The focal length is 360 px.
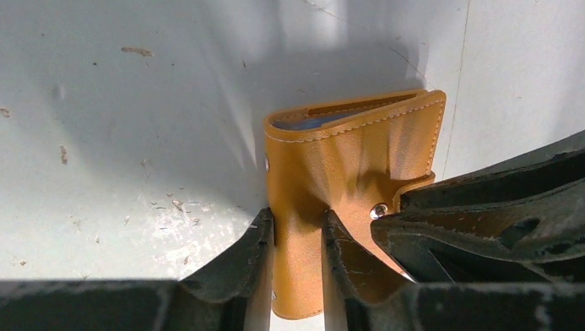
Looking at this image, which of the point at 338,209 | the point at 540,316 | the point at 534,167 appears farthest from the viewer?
the point at 338,209

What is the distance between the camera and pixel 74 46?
9.3 cm

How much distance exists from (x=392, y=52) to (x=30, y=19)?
11.0cm

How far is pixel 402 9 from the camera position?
12.7 centimetres

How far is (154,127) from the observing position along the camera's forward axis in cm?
11.3

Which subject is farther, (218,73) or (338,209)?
(338,209)

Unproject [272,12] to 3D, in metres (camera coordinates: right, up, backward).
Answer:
(-0.006, 0.045, -0.109)

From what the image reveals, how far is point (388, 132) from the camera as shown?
132 mm

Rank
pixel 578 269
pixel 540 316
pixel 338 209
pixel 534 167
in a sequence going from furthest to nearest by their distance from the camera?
pixel 338 209 > pixel 534 167 > pixel 578 269 > pixel 540 316

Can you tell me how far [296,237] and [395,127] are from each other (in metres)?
0.056

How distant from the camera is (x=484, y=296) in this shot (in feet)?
0.107

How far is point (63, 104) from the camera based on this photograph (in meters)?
0.099

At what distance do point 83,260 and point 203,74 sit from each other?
0.078 m

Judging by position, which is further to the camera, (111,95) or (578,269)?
(111,95)

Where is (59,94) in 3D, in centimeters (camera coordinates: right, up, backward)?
(-6.1, 1.9, -9.7)

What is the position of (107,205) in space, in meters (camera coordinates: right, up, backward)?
(-0.060, -0.013, -0.120)

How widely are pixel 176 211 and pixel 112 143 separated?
0.113 feet

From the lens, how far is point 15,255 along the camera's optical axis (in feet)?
0.381

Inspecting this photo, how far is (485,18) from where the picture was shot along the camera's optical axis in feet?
0.476

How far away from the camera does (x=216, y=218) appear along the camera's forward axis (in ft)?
0.467

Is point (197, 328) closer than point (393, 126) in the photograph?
Yes

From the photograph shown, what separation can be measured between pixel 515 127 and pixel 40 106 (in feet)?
0.702

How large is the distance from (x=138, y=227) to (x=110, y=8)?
2.85 inches
